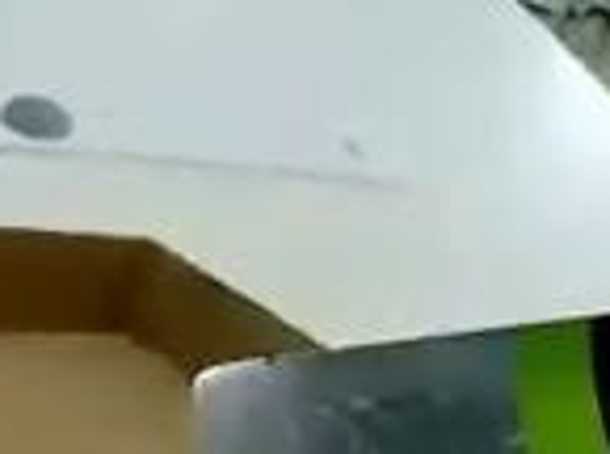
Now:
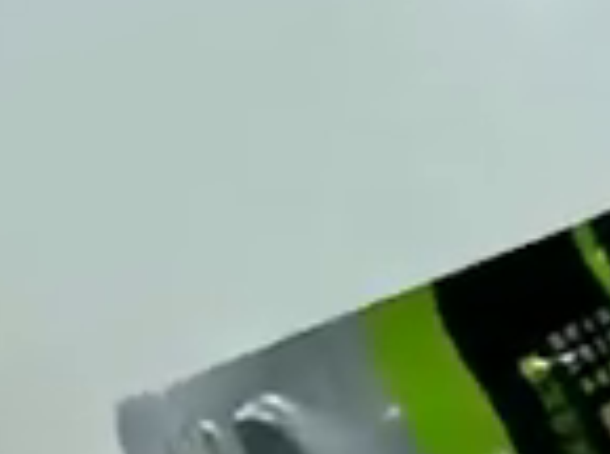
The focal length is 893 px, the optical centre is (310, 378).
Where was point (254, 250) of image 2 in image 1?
hidden
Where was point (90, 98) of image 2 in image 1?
[329, 287]
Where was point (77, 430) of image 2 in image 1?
out of view
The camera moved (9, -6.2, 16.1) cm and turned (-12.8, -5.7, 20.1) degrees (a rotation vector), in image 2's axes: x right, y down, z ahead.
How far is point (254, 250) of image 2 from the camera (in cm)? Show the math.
In image 1: hidden, so can't triangulate
Estimated depth ≈ 24.2 cm
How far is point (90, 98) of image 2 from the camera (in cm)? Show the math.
In image 1: (329, 287)
Lens distortion: too large to triangulate
Estimated depth ≈ 27.2 cm
